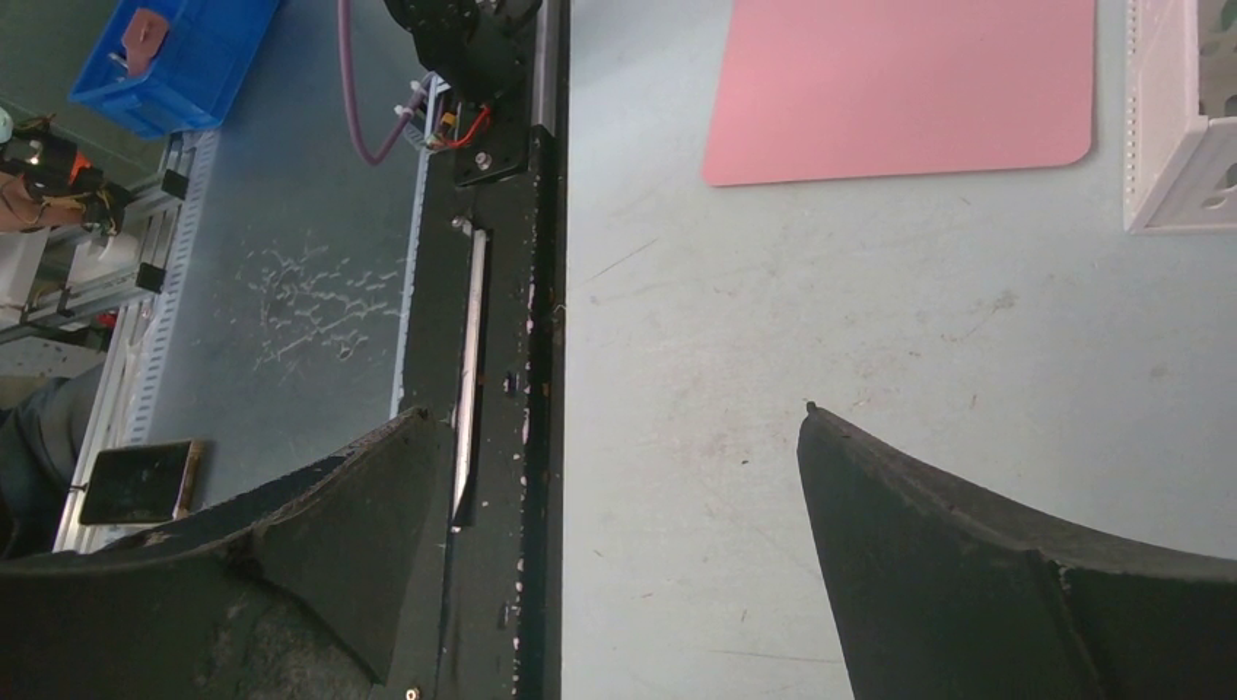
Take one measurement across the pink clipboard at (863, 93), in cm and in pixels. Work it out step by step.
Actual size ≈ 21.8 cm
Edges: (718, 93), (1091, 93)
Apparent size = 1091 - 718 = 373 px
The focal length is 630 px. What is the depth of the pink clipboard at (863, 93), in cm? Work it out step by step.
Distance from the camera = focal length * actual size / apparent size = 630 * 21.8 / 373 = 36.8 cm
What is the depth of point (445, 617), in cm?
41.5
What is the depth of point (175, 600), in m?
0.061
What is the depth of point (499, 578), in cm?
40.7
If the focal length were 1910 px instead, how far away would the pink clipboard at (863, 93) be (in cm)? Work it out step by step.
Distance from the camera = focal length * actual size / apparent size = 1910 * 21.8 / 373 = 111.6 cm
